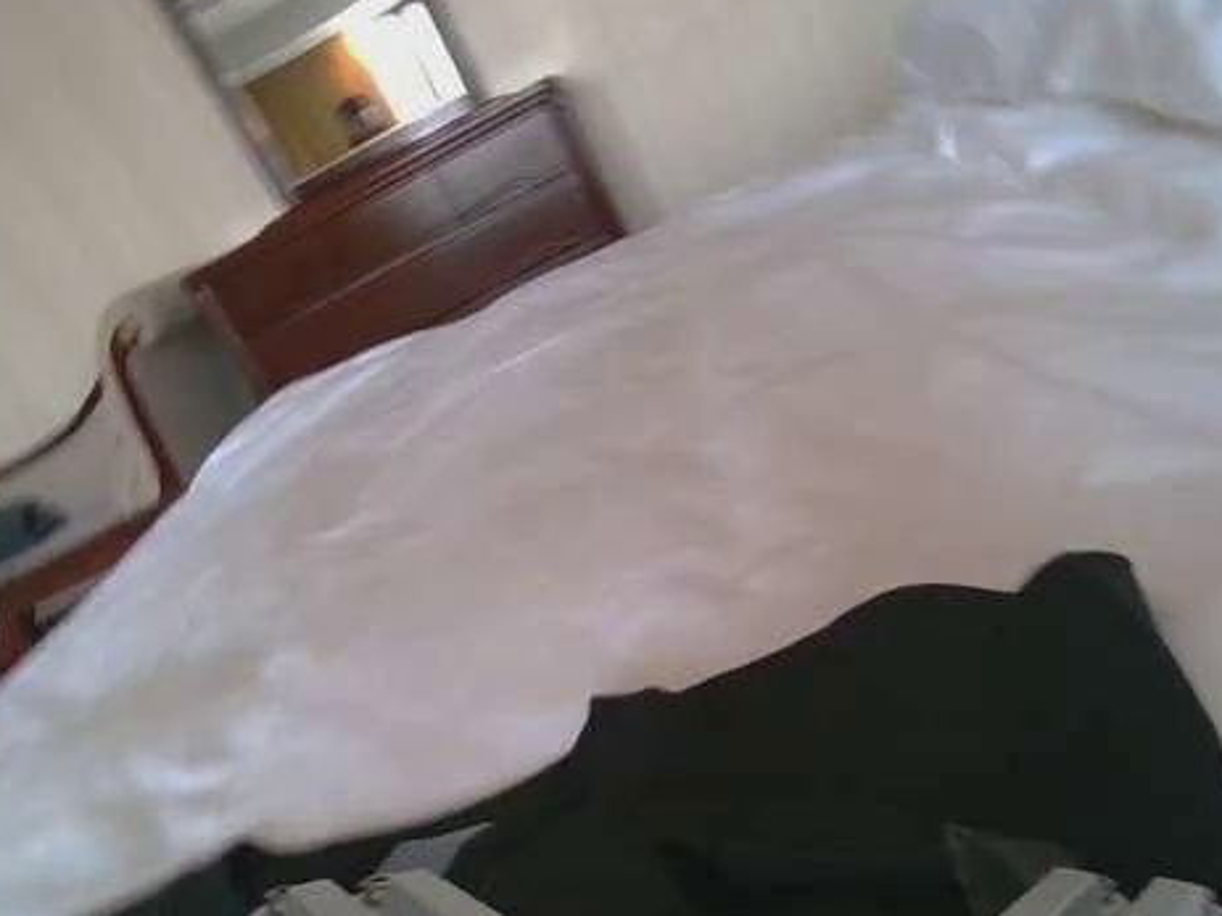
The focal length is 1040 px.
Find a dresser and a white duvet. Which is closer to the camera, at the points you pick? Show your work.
Dresser: pixel (426, 228), depth ≈ 280.7 cm
White duvet: pixel (1035, 326), depth ≈ 50.9 cm
Comparison: 50.9 < 280.7
Answer: white duvet
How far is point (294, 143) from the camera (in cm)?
305.4
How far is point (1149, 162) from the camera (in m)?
0.672
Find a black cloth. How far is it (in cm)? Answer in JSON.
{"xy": [801, 795], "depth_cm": 31.3}
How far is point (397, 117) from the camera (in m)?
3.050
